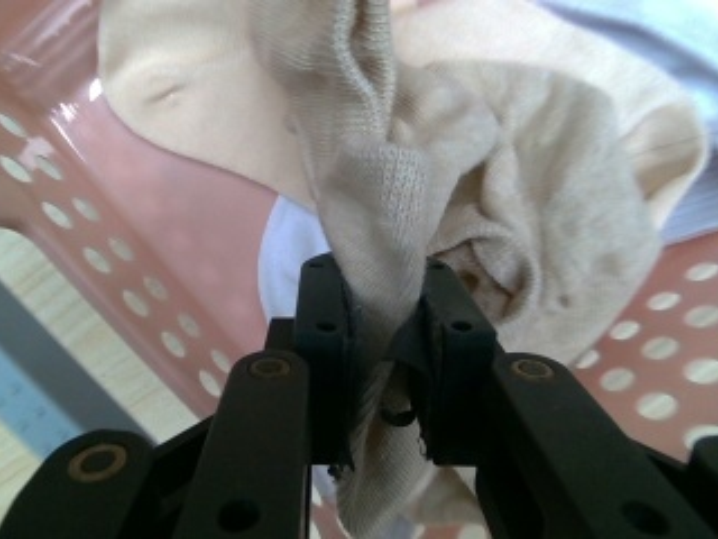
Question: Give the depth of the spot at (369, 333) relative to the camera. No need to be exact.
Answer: 9 cm

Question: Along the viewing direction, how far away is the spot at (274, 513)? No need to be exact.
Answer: 5 cm

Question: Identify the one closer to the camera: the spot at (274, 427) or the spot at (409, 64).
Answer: The spot at (274, 427)

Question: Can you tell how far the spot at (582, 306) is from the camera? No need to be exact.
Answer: 13 cm

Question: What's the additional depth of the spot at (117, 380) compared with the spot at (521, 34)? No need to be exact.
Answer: 3 cm

